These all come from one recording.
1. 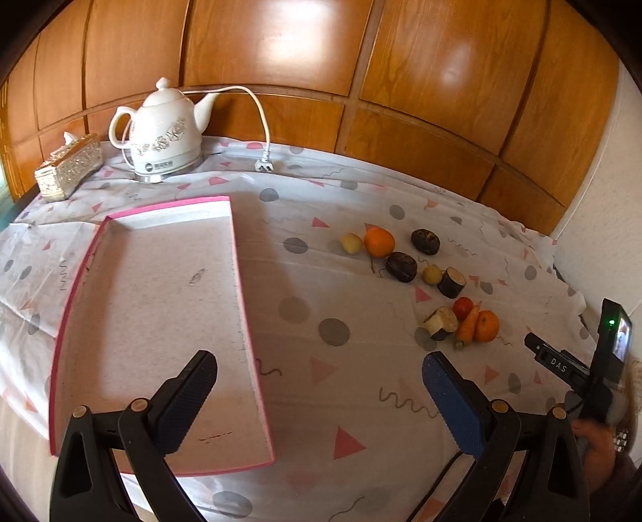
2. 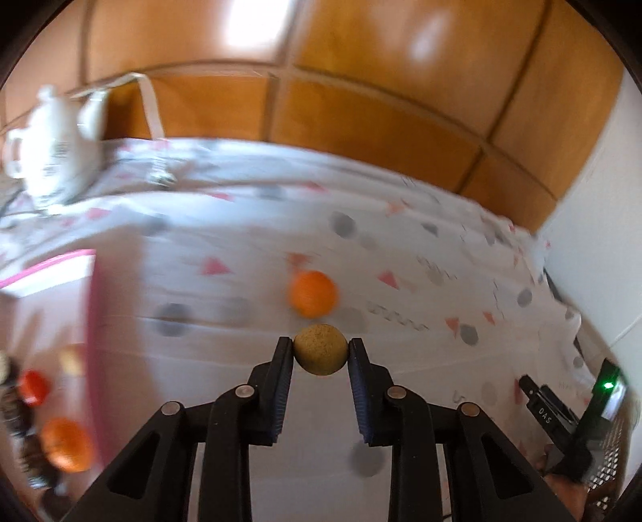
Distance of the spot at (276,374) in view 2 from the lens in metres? 0.084 meters
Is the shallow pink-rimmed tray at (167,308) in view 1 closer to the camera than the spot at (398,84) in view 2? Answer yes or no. Yes
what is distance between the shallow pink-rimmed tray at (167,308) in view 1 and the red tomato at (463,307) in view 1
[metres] 0.323 meters
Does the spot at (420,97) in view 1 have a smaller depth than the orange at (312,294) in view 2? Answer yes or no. No
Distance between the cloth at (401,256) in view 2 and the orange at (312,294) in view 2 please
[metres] 0.160 meters
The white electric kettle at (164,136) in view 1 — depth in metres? 0.303 meters
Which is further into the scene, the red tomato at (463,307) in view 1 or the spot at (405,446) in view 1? The red tomato at (463,307) in view 1
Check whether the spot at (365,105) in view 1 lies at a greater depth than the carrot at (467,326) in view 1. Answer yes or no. Yes
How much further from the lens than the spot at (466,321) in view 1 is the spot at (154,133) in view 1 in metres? 0.047 meters
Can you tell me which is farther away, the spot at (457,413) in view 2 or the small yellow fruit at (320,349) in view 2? The small yellow fruit at (320,349) in view 2
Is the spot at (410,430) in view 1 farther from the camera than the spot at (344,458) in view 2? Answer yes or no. Yes
